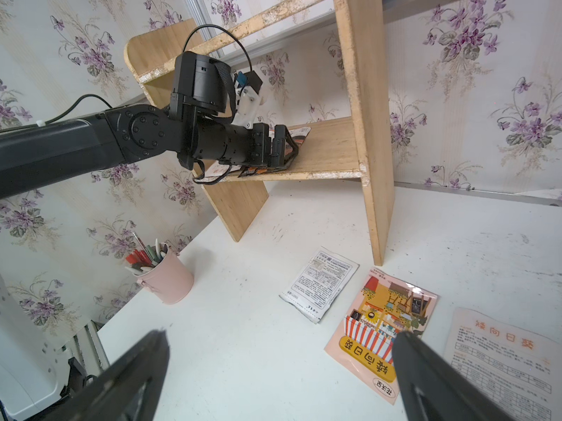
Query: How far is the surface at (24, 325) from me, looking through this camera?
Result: Close to 11.7 inches.
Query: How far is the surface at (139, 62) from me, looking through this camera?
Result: Close to 16.9 inches.
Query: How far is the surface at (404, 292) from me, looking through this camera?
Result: Close to 16.7 inches.
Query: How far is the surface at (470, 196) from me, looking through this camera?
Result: Close to 20.9 inches.
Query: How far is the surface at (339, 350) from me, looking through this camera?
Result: Close to 15.4 inches.
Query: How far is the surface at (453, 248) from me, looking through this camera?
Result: Close to 18.0 inches.
